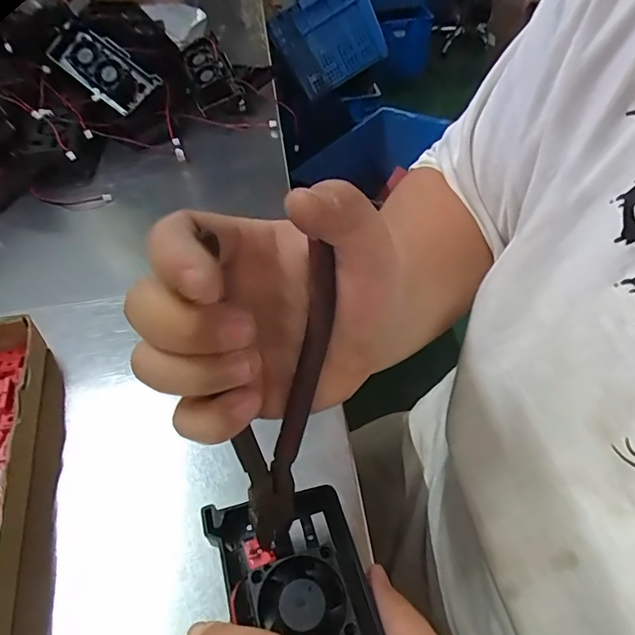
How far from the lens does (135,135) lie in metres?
0.628

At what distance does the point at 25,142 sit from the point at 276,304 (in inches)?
22.29

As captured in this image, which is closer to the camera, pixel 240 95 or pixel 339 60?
pixel 240 95

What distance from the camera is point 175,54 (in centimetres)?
66.9

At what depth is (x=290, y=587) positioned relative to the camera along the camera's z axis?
0.210 meters

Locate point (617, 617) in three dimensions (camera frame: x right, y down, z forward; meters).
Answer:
(0.126, 0.126, 0.202)

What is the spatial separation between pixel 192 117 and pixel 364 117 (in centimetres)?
151.1

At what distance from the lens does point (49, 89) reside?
0.633 meters

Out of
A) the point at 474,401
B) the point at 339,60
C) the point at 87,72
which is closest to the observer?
the point at 474,401

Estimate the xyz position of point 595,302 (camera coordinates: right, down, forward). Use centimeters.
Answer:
(12.4, -0.7, 21.5)

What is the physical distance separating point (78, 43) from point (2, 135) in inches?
6.76

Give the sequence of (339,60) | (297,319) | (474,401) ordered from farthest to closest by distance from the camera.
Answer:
(339,60), (474,401), (297,319)

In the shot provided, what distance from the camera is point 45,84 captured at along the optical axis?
63.4cm

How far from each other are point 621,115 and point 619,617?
0.691ft

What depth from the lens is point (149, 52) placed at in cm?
63.3

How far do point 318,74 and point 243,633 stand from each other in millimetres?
1971

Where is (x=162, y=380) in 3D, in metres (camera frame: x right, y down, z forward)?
(-0.055, 0.022, 0.171)

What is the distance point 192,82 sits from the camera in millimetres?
725

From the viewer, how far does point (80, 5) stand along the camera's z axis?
64.5 cm

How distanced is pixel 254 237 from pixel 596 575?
0.695 ft

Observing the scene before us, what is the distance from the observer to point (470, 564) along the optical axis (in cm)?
29.6

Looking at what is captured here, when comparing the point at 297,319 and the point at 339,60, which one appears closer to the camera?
the point at 297,319
